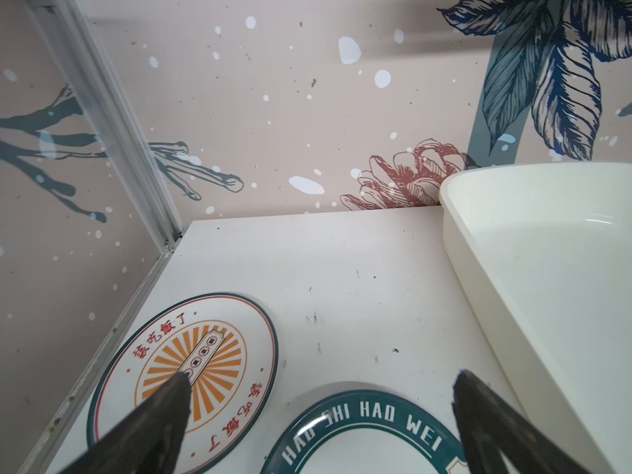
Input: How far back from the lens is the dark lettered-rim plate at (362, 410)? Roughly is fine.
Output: 243 mm.
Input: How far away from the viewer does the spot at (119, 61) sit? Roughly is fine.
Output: 370 mm.
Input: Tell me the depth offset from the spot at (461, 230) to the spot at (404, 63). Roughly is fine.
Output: 92 mm.
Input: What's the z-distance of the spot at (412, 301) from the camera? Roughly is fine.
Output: 335 mm.
